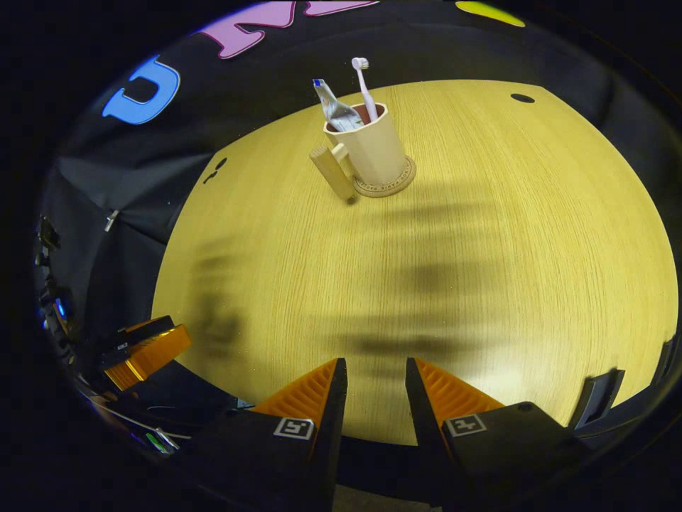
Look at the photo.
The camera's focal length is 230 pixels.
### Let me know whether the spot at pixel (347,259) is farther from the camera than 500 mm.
No.

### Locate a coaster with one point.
(406,180)

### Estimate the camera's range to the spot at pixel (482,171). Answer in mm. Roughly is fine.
Its depth is about 231 mm.

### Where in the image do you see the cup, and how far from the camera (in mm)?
(373,149), 228 mm

